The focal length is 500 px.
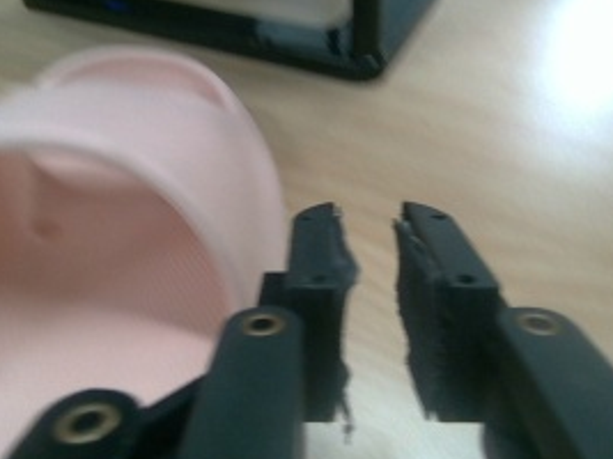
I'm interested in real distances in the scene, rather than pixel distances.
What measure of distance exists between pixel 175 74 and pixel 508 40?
0.191 meters

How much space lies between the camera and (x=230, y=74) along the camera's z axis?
27.6 centimetres

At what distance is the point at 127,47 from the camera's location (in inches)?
11.95

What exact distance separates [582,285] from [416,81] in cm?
13.7

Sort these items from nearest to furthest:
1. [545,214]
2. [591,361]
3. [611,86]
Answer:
1. [591,361]
2. [545,214]
3. [611,86]

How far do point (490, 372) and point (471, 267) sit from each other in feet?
0.054

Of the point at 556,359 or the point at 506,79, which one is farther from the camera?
the point at 506,79

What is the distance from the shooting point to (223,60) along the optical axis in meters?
0.285

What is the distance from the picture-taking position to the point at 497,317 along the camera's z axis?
0.073 m

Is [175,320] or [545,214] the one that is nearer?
[175,320]

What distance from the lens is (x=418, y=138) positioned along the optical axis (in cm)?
23.1

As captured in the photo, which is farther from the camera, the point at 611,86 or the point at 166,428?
the point at 611,86

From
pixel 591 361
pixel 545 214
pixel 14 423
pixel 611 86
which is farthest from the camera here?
pixel 611 86

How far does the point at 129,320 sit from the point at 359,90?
16.0 centimetres

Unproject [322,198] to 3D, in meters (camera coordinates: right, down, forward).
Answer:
(0.007, -0.013, 0.211)

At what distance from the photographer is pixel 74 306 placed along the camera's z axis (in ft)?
0.585

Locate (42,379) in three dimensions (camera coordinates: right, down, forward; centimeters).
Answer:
(-8.6, 4.9, 16.6)

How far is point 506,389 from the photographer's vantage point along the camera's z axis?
0.069 metres

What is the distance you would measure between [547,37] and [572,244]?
0.508 feet

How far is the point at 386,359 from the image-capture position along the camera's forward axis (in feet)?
0.537

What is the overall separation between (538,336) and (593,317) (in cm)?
12.1

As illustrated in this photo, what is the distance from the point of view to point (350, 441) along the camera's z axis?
0.486 feet

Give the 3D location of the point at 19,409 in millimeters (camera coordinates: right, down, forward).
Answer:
(-90, 57, 161)
